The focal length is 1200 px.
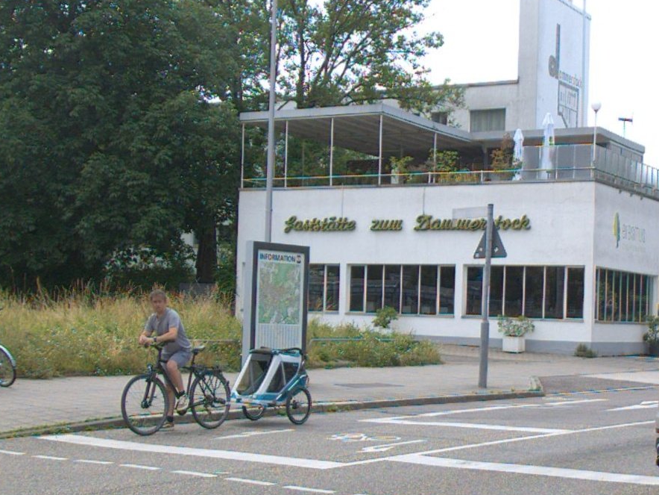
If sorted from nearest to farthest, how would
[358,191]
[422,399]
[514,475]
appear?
1. [514,475]
2. [422,399]
3. [358,191]

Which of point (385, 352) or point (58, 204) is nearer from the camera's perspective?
point (385, 352)

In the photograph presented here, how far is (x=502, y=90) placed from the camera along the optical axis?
64.1 m

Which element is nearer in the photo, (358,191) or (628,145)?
(358,191)

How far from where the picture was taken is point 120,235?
1688 inches

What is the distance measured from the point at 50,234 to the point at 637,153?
873 inches

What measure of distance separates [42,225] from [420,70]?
2173 cm

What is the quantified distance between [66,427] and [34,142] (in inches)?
1108

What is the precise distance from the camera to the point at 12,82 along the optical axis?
140 ft

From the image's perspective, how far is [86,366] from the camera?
21.3 metres

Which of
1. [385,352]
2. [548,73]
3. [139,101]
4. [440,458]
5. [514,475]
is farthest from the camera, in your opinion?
[548,73]

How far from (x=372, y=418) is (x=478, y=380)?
764 cm

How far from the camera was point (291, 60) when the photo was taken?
5686cm

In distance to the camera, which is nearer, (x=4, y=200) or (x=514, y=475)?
(x=514, y=475)

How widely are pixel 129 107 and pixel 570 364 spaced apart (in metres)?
18.0

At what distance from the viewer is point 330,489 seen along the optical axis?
1000cm

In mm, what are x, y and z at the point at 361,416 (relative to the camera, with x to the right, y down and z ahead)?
(474, 2345, 17503)

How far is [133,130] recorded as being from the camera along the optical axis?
41360 mm

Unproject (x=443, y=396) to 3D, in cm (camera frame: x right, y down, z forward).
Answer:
(198, 245, 2068)

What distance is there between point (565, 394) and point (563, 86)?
149ft

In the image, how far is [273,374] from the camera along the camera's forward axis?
1583cm

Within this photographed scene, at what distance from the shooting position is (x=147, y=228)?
4057 centimetres

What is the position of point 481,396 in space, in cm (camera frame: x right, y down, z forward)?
(275, 257, 2151)
